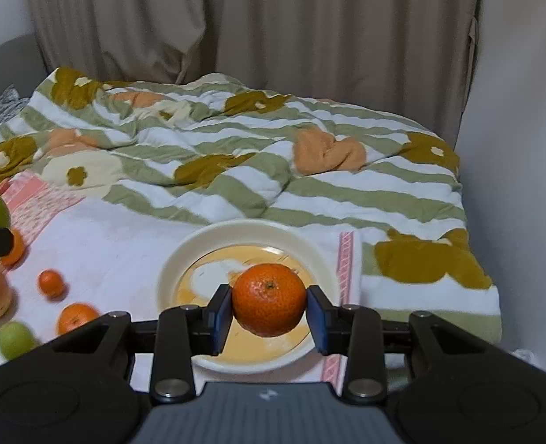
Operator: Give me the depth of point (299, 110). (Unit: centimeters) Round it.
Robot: 114
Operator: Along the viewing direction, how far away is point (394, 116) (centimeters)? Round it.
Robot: 122
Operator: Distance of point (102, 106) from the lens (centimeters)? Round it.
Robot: 104
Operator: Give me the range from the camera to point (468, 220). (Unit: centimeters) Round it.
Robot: 102
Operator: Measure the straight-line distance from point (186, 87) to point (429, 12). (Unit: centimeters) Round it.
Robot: 106
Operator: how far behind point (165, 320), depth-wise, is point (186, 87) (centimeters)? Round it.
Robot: 118
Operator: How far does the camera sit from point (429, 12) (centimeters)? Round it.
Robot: 101
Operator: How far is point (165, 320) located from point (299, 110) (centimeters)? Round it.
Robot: 114
